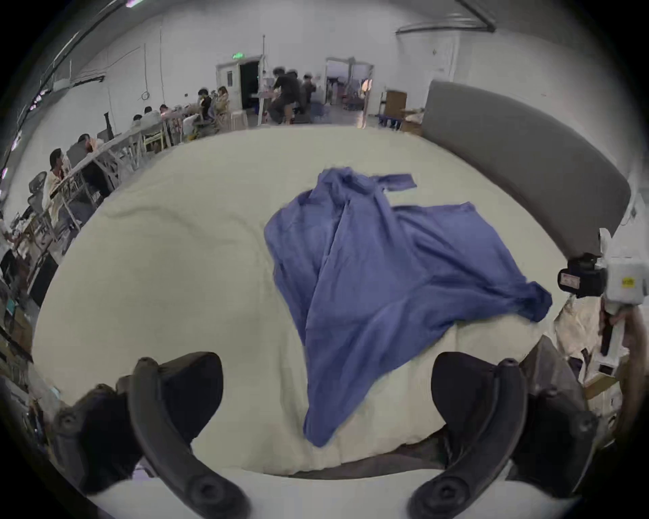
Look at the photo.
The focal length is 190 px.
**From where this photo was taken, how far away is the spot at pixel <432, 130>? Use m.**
1.063 m

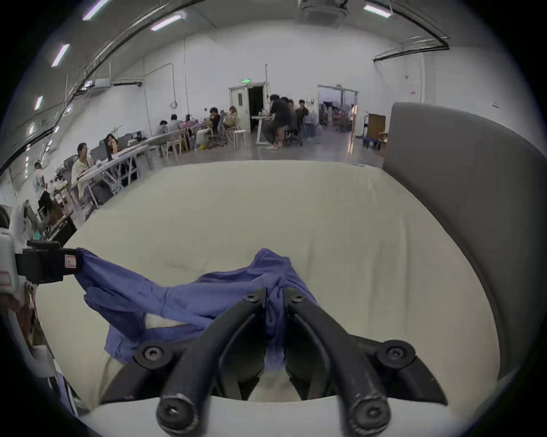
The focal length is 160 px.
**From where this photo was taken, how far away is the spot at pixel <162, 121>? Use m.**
3.711 m

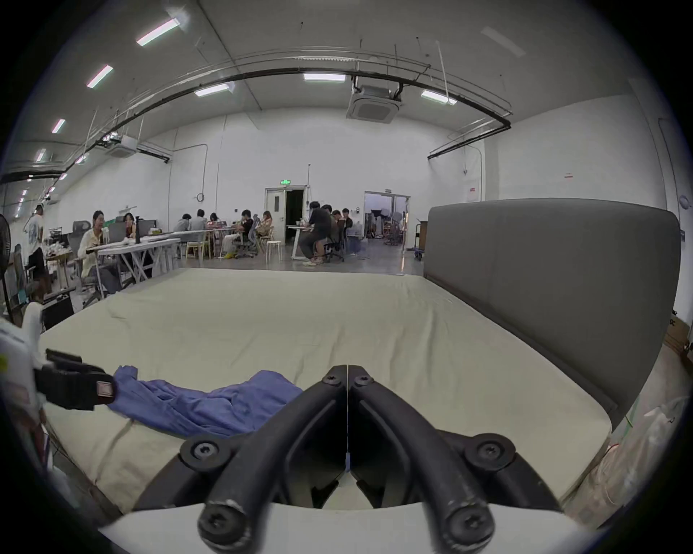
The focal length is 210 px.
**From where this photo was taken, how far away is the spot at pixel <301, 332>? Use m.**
0.619 m

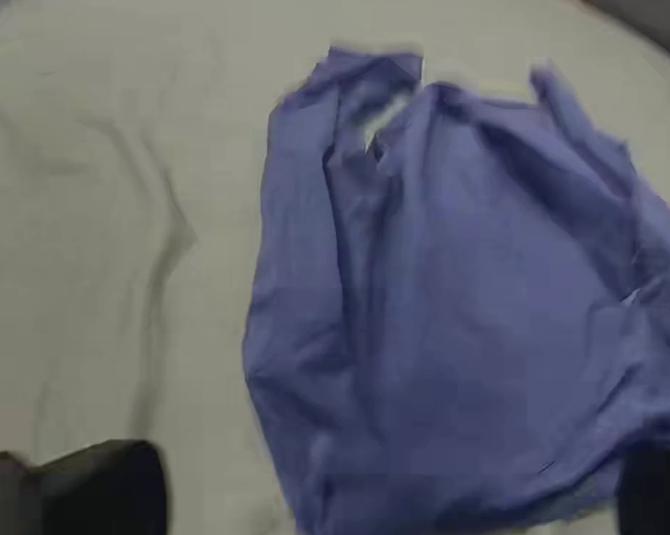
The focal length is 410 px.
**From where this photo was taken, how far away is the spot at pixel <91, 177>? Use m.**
0.283 m

